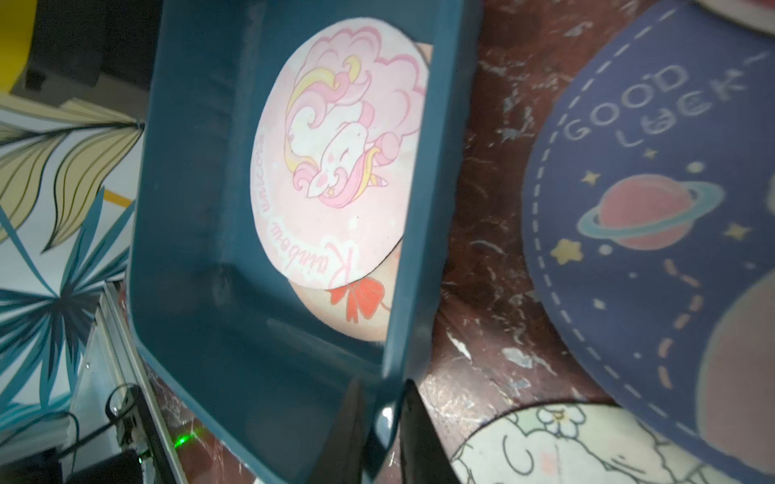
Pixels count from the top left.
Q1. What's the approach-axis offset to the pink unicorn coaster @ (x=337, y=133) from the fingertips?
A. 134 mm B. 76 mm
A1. A

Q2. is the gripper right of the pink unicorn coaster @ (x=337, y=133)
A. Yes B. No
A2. A

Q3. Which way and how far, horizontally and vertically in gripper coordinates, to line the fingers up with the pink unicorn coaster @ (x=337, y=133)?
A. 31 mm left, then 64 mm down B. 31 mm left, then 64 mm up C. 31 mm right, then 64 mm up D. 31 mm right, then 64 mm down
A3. B

